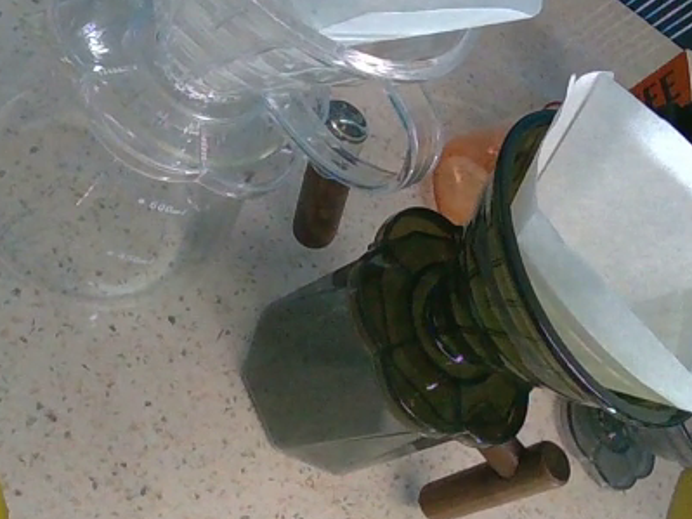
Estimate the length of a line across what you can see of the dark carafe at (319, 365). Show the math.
Physical span: about 8.3 cm
Opposite edges: (284, 295), (369, 464)
Apparent span = sqrt((369 - 284)^2 + (464 - 295)^2) = 189 px
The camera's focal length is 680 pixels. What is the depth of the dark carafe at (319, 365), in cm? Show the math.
Distance from the camera = focal length * physical span / apparent span = 680 * 8.3 / 189 = 29.9 cm
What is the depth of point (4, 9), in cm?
31.5
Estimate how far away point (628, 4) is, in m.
0.79
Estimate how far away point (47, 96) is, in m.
0.31
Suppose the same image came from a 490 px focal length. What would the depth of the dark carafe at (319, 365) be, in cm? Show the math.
Distance from the camera = focal length * physical span / apparent span = 490 * 8.3 / 189 = 21.5 cm
